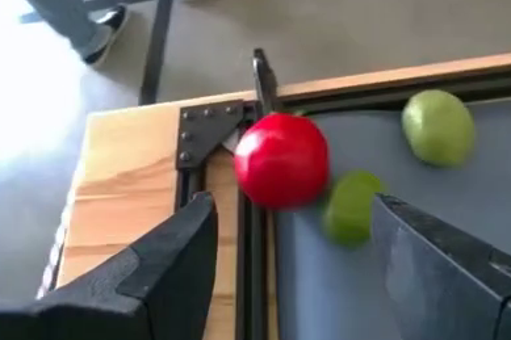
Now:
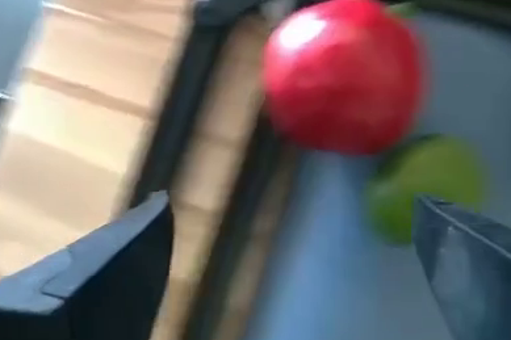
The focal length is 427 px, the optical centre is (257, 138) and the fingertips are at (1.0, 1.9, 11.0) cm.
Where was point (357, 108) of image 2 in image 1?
[294, 170]
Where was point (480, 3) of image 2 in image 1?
[341, 100]
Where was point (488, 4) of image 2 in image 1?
[345, 100]
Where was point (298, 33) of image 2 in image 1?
[247, 144]
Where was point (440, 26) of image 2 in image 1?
[326, 118]
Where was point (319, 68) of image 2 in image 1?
[265, 158]
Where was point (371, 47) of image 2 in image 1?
[288, 135]
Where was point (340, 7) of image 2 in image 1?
[265, 121]
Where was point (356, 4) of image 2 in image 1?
[273, 117]
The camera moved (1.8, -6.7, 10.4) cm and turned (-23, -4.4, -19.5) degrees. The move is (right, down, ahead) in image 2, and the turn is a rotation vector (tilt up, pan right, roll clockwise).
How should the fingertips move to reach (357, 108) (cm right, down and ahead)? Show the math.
Match in image 1: (294, 170)
Lens distortion: small
With the camera's turn undone = (294, 170) rotated by (23, 4.4, 19.5) degrees = (346, 14)
Shift in y = 14 - 108 = -94 px
Pixels from centre = 14 - 138 = -124 px
Depth = (focal length * move down - pixels from centre * move ahead) / shift = (427 * (-6.7) - (-124) * 10.4) / (-94) = (-2860.9 - (-1289.6)) / (-94) = -1571.3 / (-94) = 16.7 cm
Right of the camera = (x - centre x) * depth / focal length = (357 - 257) * 16.7 / 427 = 3.9 cm
Down from the camera = (y - centre y) * depth / focal length = (108 - 138) * 16.7 / 427 = -1.2 cm
Offset = (right, down, depth) - fingertips = (3.9, -1.2, 16.7) - (1.0, 1.9, 11.0) = (2.9, -3.1, 5.7) cm
Between the fingers? no
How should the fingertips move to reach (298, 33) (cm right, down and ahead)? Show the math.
Match in image 1: (247, 144)
Lens distortion: small
With the camera's turn undone = (247, 144) rotated by (23, 4.4, 19.5) degrees = (309, -31)
Shift in y = -31 - 33 = -64 px
Pixels from centre = -31 - 138 = -169 px
Depth = (focal length * move down - pixels from centre * move ahead) / shift = (427 * (-6.7) - (-169) * 10.4) / (-64) = (-2860.9 - (-1757.6)) / (-64) = -1103.3 / (-64) = 17.2 cm
Right of the camera = (x - centre x) * depth / focal length = (298 - 257) * 17.2 / 427 = 1.7 cm
Down from the camera = (y - centre y) * depth / focal length = (33 - 138) * 17.2 / 427 = -4.2 cm
Offset = (right, down, depth) - fingertips = (1.7, -4.2, 17.2) - (1.0, 1.9, 11.0) = (0.7, -6.1, 6.2) cm
Between the fingers? no
